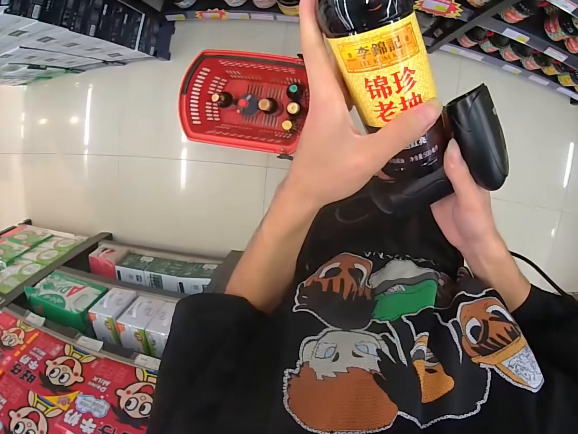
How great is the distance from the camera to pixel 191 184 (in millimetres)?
3641

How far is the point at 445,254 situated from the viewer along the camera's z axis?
1.322 feet

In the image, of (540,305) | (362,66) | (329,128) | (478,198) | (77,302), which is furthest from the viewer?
(77,302)

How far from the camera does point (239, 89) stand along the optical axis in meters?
1.18

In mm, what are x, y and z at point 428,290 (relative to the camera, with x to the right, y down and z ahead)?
(138, 75, 294)

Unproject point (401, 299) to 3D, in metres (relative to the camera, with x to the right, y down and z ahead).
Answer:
(0.109, 0.082, 0.293)

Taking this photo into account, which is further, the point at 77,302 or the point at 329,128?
the point at 77,302

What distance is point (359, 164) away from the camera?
216 mm

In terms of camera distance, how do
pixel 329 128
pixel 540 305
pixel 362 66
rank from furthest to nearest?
1. pixel 540 305
2. pixel 329 128
3. pixel 362 66

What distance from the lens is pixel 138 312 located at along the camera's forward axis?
2.932ft

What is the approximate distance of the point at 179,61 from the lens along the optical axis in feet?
4.26

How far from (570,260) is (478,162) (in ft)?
5.98

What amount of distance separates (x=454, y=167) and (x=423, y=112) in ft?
0.20

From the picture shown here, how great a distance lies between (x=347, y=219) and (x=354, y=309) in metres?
0.17

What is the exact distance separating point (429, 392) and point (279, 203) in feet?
0.65

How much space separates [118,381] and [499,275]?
0.80 meters

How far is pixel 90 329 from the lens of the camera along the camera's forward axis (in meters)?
0.86

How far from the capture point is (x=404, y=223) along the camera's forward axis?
391 mm

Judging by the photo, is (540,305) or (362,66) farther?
(540,305)

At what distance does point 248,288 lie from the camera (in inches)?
13.42

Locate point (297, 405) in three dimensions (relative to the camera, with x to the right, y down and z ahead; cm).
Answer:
(0.1, 13.3, 20.0)

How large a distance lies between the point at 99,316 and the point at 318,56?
99.4cm
